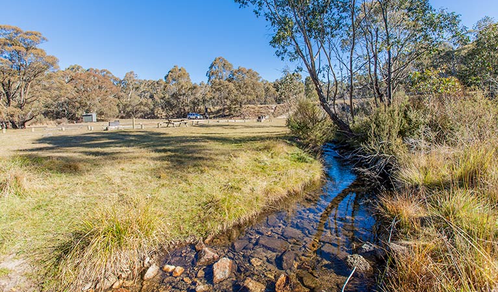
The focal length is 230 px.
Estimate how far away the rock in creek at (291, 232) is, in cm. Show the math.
Edge pixels: (282, 233), (303, 234)
Physical span ≈ 37.1 cm
Apparent span = √((303 − 282)² + (234 − 233)²) = 21 px
Depth = focal length × physical span / apparent span = 230 × 37.1 / 21 = 406.3 cm
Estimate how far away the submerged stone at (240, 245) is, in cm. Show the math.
Edge pixels: (233, 250), (248, 240)
Physical span ≈ 28.0 cm
Apparent span = √((248 − 233)² + (250 − 240)²) = 18 px
Depth = focal length × physical span / apparent span = 230 × 28.0 / 18 = 357.8 cm
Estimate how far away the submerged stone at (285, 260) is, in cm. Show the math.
Edge pixels: (286, 250), (286, 270)
Physical span ≈ 27.8 cm
Apparent span = 270 − 250 = 20 px
Depth = focal length × physical span / apparent span = 230 × 27.8 / 20 = 319.7 cm
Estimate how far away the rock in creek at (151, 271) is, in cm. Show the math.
Edge pixels: (157, 265), (144, 280)
Physical span ≈ 25.9 cm
Apparent span = √((157 − 144)² + (280 − 265)²) = 20 px
Depth = focal length × physical span / apparent span = 230 × 25.9 / 20 = 297.9 cm
